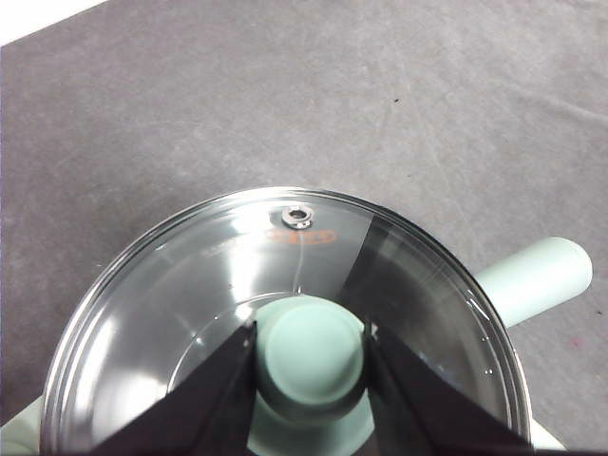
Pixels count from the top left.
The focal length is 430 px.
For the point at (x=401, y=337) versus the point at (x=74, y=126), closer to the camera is the point at (x=401, y=337).
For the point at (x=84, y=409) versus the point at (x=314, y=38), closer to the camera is the point at (x=84, y=409).
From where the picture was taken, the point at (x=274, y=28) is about 17.9 inches away.
